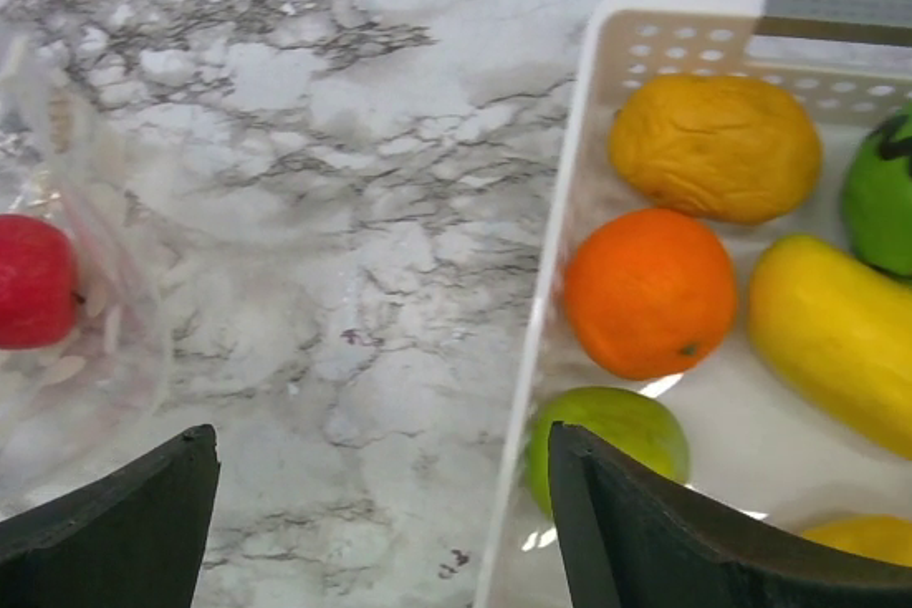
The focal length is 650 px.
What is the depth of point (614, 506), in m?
0.10
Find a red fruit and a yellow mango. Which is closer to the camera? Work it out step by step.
Red fruit: at (2, 275), depth ≈ 33.4 cm
Yellow mango: at (841, 330), depth ≈ 26.5 cm
Comparison: 26.5 < 33.4
Closer to the camera: yellow mango
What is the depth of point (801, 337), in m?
0.27
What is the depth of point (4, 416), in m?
0.42
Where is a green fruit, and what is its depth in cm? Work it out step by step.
Position in the image: (889, 188)
Edge pixels: (887, 118), (887, 272)
Size in the image = 272 - 118 = 154 px
True size ≈ 6.2 cm
Depth = focal length × true size / size in the image = 650 × 6.2 / 154 = 26.2 cm
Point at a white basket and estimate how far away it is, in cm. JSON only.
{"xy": [772, 458], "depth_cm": 31.8}
